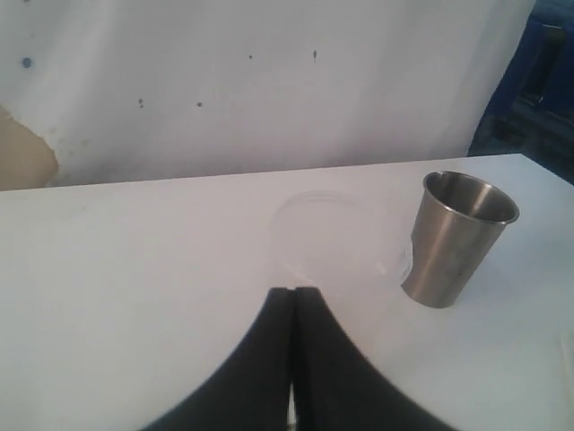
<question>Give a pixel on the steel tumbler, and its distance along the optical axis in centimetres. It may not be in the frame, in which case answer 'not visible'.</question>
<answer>column 450, row 247, 39.6 centimetres</answer>
